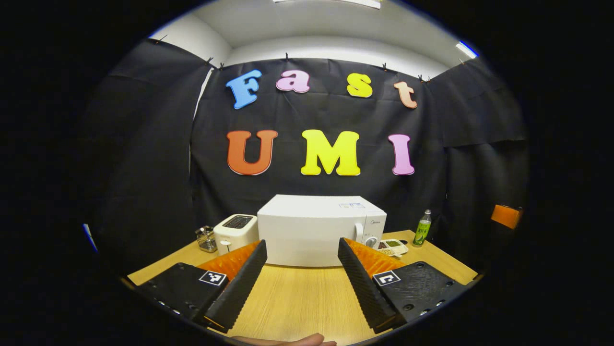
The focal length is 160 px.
- depth from camera for the white microwave oven at <314, 230>
- ~41.8 centimetres
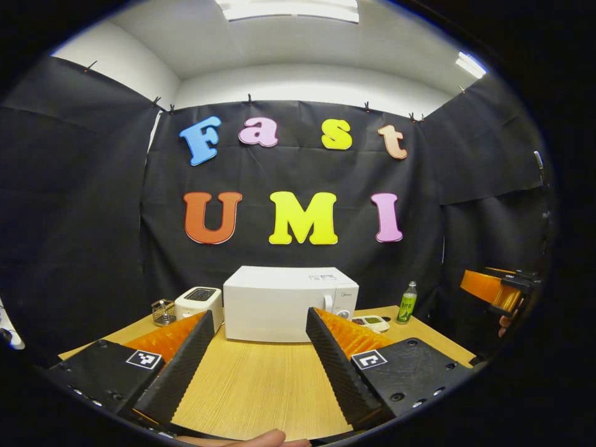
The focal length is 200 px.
- depth from camera for the white microwave oven at <285, 303>
- ~51.4 centimetres
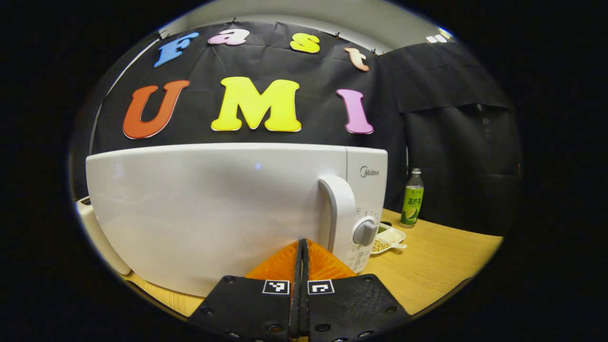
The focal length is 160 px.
- depth from camera for the door at <209, 209>
- ~10.5 centimetres
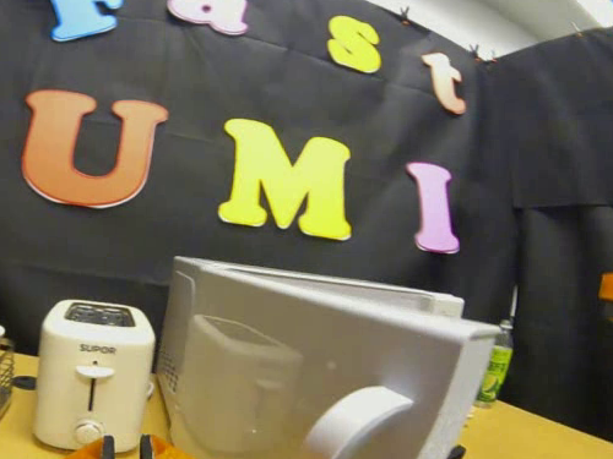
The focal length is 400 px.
- depth from camera for the spot at <121, 321>
- ~38.9 centimetres
